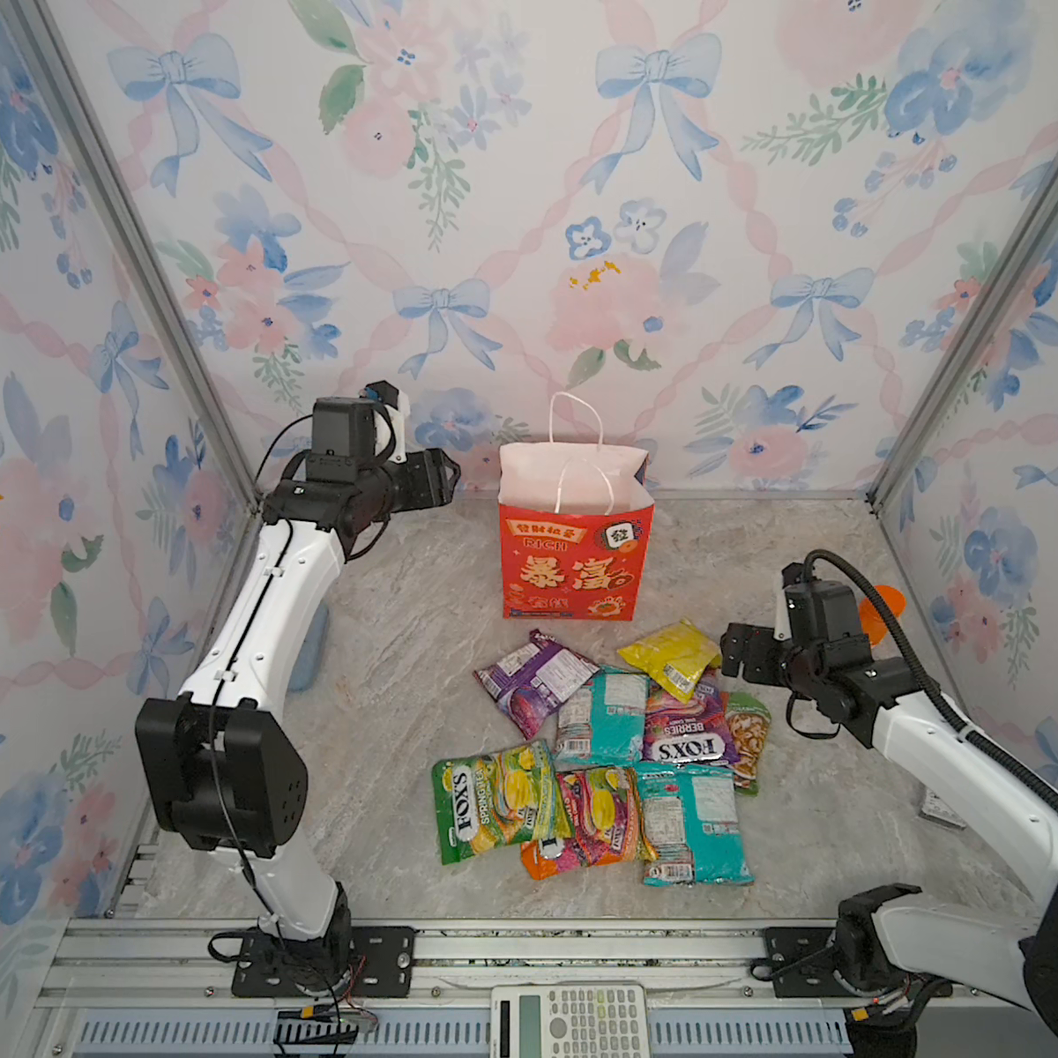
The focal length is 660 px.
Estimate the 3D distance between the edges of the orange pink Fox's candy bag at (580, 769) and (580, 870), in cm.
12.2
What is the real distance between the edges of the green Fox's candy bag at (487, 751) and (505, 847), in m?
0.123
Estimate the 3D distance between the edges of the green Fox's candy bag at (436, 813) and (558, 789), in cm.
16.3
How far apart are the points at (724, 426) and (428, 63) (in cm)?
69.7
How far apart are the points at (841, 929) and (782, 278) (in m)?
0.838
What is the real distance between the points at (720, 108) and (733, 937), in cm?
99.6
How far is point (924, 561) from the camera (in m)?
1.132
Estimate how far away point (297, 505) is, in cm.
58.4
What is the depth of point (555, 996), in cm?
72.3
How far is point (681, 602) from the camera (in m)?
1.082
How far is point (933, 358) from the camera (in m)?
1.050
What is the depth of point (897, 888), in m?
0.677
